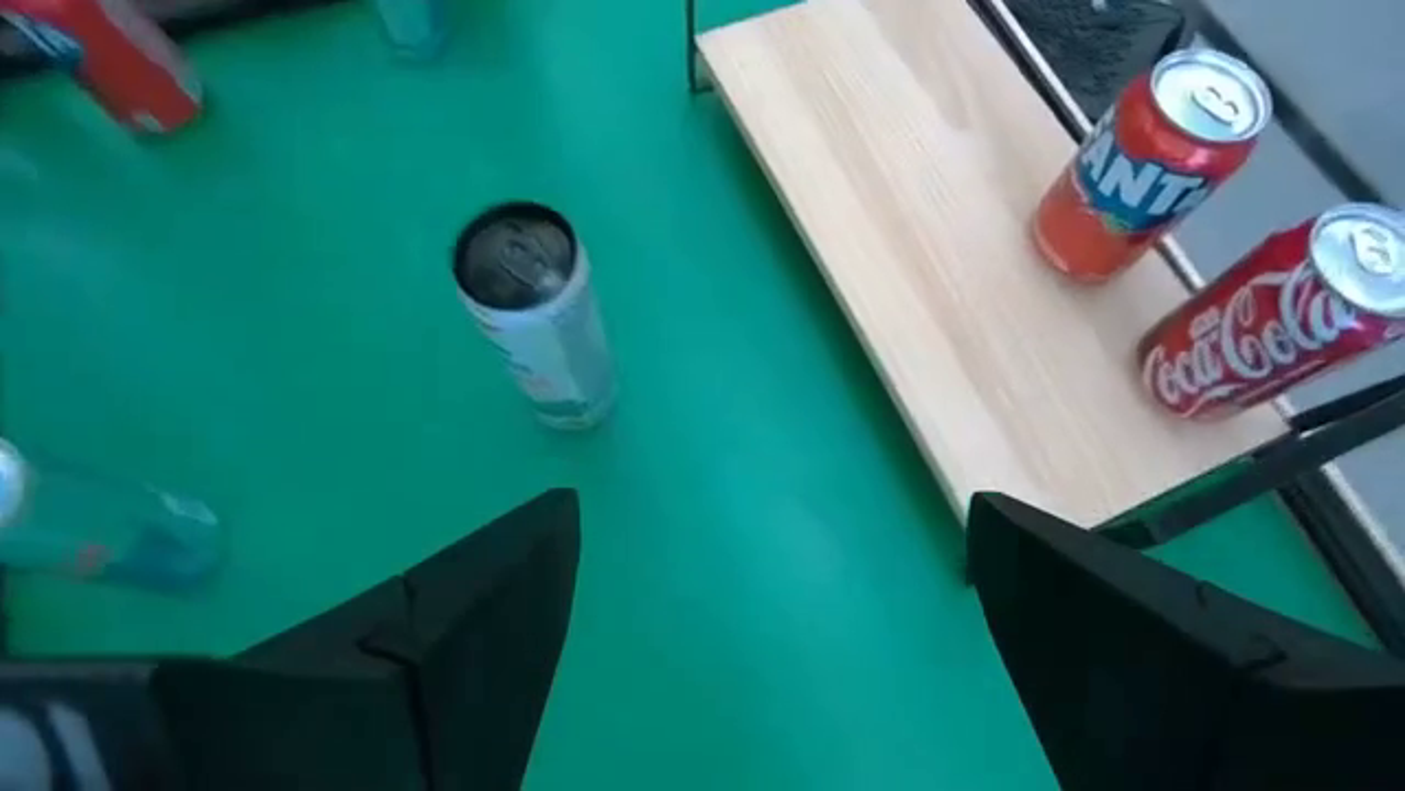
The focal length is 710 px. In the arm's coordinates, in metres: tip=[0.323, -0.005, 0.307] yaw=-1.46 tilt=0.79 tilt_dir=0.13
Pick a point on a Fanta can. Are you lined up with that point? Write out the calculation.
Fanta can: pixel (1142, 163)
Going straight down, the gripper lands at: (739, 665)
Gap right in the image ≈ 0.191 m
Gap up in the image ≈ 0.211 m
Image right, in the arm's axes = (cos(yaw), sin(yaw)) = (cos(-1.46), sin(-1.46)) = (0.111, -0.994)
Image up, in the arm's axes = (-sin(yaw), cos(yaw)) = (0.994, 0.111)
Move = gap right × image right + gap up × image up = 0.191 × (0.111, -0.994) + 0.211 × (0.994, 0.111) = (0.231, -0.166) m
Goal = tip + move = (0.323, -0.005) + (0.231, -0.166) = (0.554, -0.171) m
Distance to move = √(0.231² + (-0.166)²) = 0.284 m
Lined up (within 0.02 m)? 0.284 ≥ 0.02, so no
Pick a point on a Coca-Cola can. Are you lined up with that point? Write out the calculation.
Coca-Cola can: pixel (1272, 330)
Going straight down, the gripper lands at: (739, 665)
Gap right in the image ≈ 0.237 m
Gap up in the image ≈ 0.130 m
Image right, in the arm's axes = (cos(yaw), sin(yaw)) = (cos(-1.46), sin(-1.46)) = (0.111, -0.994)
Image up, in the arm's axes = (-sin(yaw), cos(yaw)) = (0.994, 0.111)
Move = gap right × image right + gap up × image up = 0.237 × (0.111, -0.994) + 0.130 × (0.994, 0.111) = (0.156, -0.221) m
Goal = tip + move = (0.323, -0.005) + (0.156, -0.221) = (0.479, -0.226) m
Distance to move = √(0.156² + (-0.221)²) = 0.271 m
Lined up (within 0.02 m)? 0.271 ≥ 0.02, so no
